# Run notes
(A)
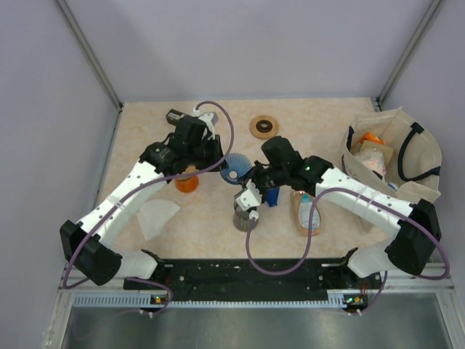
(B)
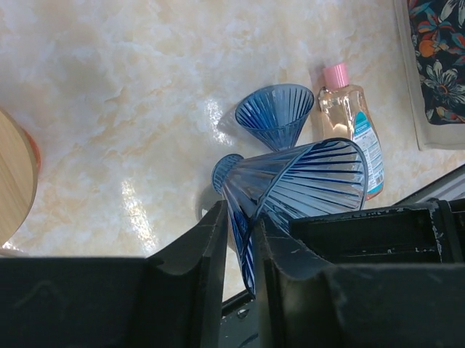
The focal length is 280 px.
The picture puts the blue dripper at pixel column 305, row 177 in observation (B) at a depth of 18.5 cm.
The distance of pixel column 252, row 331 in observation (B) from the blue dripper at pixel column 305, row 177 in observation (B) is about 34.5 cm.
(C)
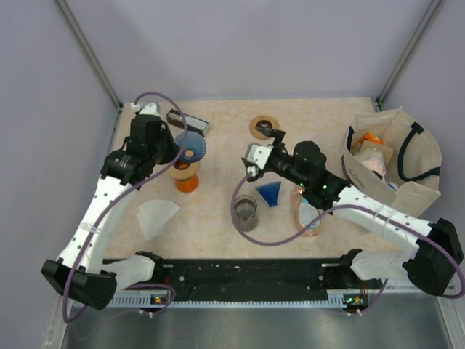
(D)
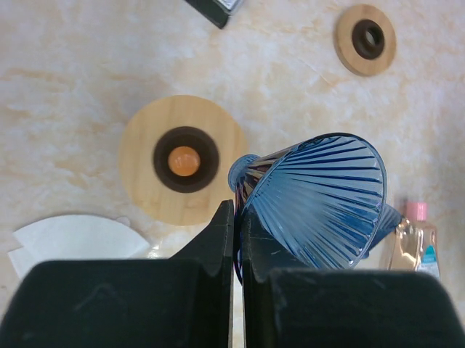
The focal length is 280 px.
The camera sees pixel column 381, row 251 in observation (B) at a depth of 15.9 cm.
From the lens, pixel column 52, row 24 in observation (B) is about 27.9 cm away.
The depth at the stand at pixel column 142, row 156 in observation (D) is 24.7 cm.
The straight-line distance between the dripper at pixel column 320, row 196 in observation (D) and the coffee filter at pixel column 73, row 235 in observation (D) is 31.9 cm.
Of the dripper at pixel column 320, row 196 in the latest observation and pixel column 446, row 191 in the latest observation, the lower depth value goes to the dripper at pixel column 320, row 196 in the latest observation.
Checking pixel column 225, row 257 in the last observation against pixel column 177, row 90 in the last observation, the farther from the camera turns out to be pixel column 177, row 90 in the last observation.
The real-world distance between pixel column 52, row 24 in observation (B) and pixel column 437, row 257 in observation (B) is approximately 36.9 cm.
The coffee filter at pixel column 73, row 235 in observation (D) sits 35.3 cm from the camera.
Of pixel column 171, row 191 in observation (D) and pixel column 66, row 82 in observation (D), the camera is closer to pixel column 171, row 191 in observation (D).
